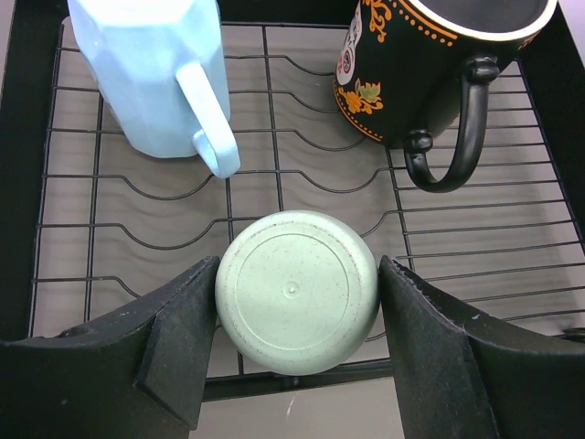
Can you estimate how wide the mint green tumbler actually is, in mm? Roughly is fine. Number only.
57
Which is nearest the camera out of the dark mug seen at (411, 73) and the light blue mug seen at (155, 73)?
light blue mug
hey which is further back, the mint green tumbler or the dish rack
dish rack
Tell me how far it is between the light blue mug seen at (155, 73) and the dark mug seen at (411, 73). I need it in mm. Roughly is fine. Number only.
142
